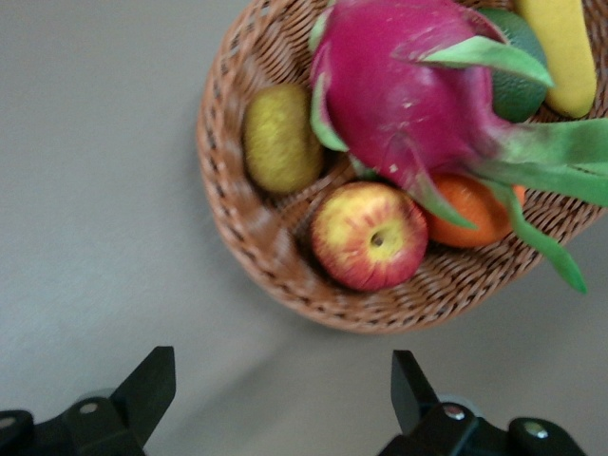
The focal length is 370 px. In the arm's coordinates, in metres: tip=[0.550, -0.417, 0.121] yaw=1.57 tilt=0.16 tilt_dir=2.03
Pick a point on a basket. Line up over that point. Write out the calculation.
Basket: at (250, 238)
Where the gripper would land: (270, 309)
Offset right in the image ~ -0.014 m
Offset up in the image ~ 0.058 m
Image right, in the arm's axes = (cos(yaw), sin(yaw)) = (cos(1.57), sin(1.57)) = (0.001, 1.000)
Image up, in the arm's axes = (-sin(yaw), cos(yaw)) = (-1.000, 0.001)
Move = offset right * image right + offset up * image up = -0.014 * (0.001, 1.000) + 0.058 * (-1.000, 0.001) = (-0.058, -0.014) m
New position = tip + move = (0.550, -0.417) + (-0.058, -0.014) = (0.492, -0.431) m
Distance to move = sqrt((-0.058)**2 + (-0.014)**2) = 0.060 m
Lined up to begin with (within 0.02 m)? 0.060 >= 0.02, so no
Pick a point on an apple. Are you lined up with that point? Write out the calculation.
Apple: at (369, 237)
Where the gripper would land: (270, 309)
Offset right in the image ~ 0.057 m
Offset up in the image ~ 0.057 m
Image right, in the arm's axes = (cos(yaw), sin(yaw)) = (cos(1.57), sin(1.57)) = (0.001, 1.000)
Image up, in the arm's axes = (-sin(yaw), cos(yaw)) = (-1.000, 0.001)
Move = offset right * image right + offset up * image up = 0.057 * (0.001, 1.000) + 0.057 * (-1.000, 0.001) = (-0.057, 0.057) m
New position = tip + move = (0.550, -0.417) + (-0.057, 0.057) = (0.493, -0.360) m
Distance to move = sqrt((-0.057)**2 + 0.057**2) = 0.081 m
Lined up (within 0.02 m)? 0.081 >= 0.02, so no
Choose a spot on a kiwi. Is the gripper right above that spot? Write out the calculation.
Kiwi: at (280, 139)
Where the gripper would land: (270, 309)
Offset right in the image ~ 0.006 m
Offset up in the image ~ 0.116 m
Image right, in the arm's axes = (cos(yaw), sin(yaw)) = (cos(1.57), sin(1.57)) = (0.001, 1.000)
Image up, in the arm's axes = (-sin(yaw), cos(yaw)) = (-1.000, 0.001)
Move = offset right * image right + offset up * image up = 0.006 * (0.001, 1.000) + 0.116 * (-1.000, 0.001) = (-0.116, 0.006) m
New position = tip + move = (0.550, -0.417) + (-0.116, 0.006) = (0.434, -0.411) m
Distance to move = sqrt((-0.116)**2 + 0.006**2) = 0.116 m
Lined up (within 0.02 m)? 0.116 >= 0.02, so no
